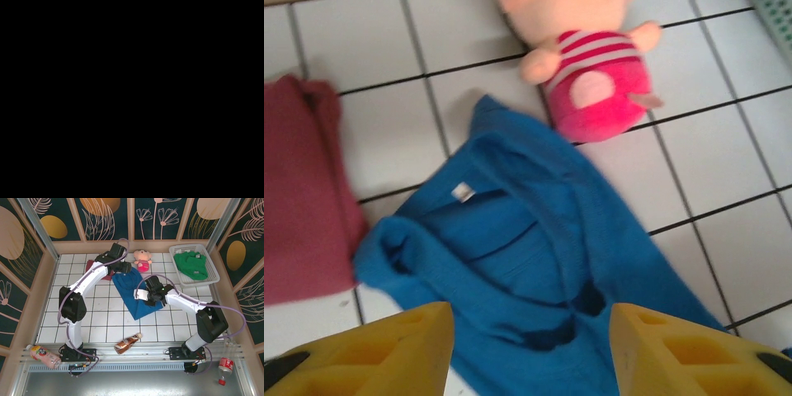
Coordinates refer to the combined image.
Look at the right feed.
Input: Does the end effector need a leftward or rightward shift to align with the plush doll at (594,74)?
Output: right
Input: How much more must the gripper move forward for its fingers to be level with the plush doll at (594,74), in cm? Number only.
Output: 19
